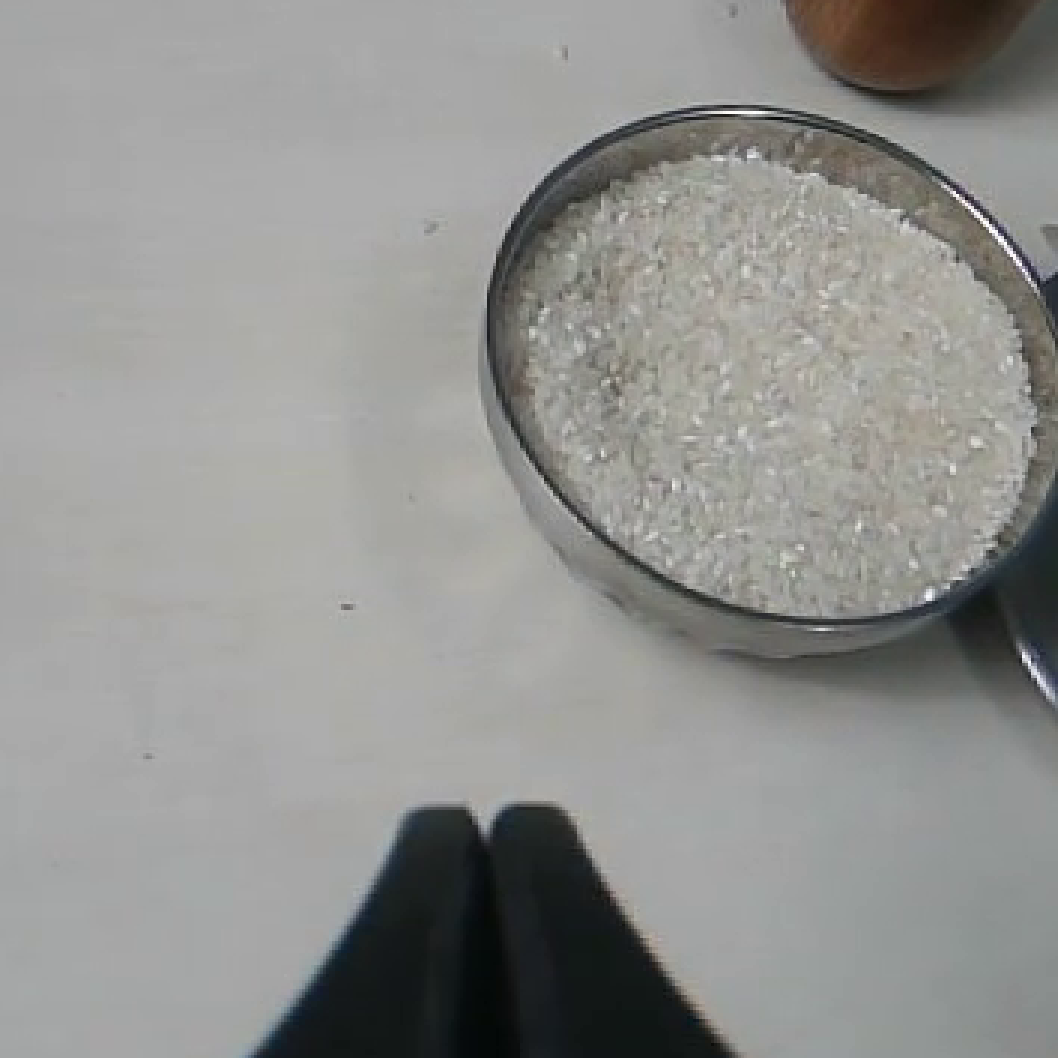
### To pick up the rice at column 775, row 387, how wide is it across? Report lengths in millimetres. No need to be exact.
About 128 millimeters.

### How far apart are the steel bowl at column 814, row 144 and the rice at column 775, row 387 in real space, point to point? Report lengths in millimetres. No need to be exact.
About 65 millimeters.

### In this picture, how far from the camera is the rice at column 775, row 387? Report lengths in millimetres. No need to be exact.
About 356 millimeters.

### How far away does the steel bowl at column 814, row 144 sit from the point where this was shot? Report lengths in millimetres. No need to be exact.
About 370 millimeters.

